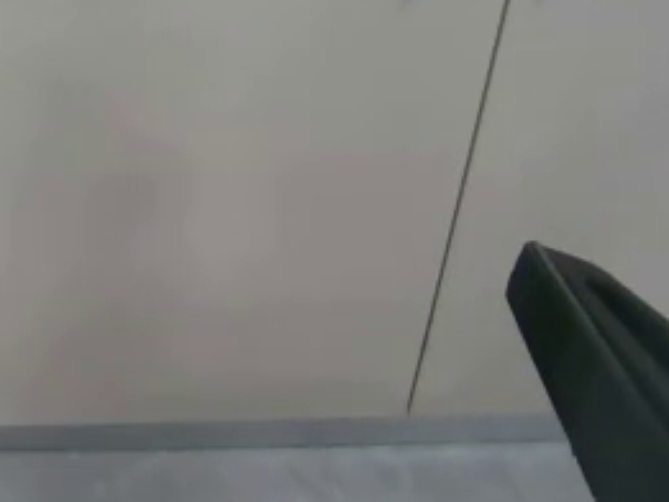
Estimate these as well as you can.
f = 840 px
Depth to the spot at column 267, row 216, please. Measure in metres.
0.630 metres
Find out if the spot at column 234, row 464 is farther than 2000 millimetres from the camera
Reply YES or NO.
NO
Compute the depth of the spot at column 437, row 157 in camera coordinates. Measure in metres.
0.630 metres
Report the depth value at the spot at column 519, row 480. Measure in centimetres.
90.3 centimetres
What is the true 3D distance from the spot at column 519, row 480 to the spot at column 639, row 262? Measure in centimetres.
28.3 centimetres
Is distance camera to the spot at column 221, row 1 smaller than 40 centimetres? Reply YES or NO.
NO
